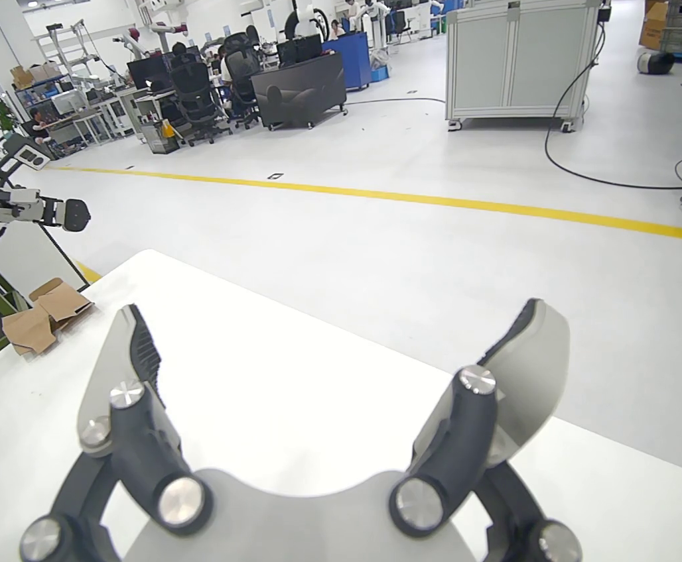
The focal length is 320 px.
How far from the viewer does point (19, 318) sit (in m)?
0.528

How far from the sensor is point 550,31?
2.167 meters

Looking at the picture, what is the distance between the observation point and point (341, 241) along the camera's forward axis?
69.86 inches

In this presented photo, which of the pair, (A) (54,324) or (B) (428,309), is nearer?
(A) (54,324)

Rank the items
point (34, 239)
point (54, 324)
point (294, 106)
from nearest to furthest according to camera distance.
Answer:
point (54, 324), point (34, 239), point (294, 106)

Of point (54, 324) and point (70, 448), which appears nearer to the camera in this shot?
point (70, 448)

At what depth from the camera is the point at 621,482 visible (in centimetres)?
27.9

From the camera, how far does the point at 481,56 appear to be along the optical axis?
2.461 m

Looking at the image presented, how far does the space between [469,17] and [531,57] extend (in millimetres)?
569

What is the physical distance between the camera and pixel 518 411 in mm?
79

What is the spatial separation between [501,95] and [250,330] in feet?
9.768

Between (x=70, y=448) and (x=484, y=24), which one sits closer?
(x=70, y=448)

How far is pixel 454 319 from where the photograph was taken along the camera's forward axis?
1.244 m

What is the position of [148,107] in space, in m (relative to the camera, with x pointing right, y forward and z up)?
(-2.010, 3.066, 1.833)

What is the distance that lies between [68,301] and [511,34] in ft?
10.284

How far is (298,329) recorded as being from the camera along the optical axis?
1.603ft

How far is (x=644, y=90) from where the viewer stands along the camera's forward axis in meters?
3.046

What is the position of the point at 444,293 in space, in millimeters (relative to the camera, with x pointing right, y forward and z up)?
(434, 1361, -42)

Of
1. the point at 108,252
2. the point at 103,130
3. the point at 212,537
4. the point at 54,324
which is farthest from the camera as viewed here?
the point at 103,130

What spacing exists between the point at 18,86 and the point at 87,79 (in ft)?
2.429

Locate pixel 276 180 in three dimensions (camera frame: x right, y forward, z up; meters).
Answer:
(-0.527, 2.553, 0.843)

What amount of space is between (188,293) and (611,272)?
157.4 cm

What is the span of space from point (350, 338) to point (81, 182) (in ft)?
12.748
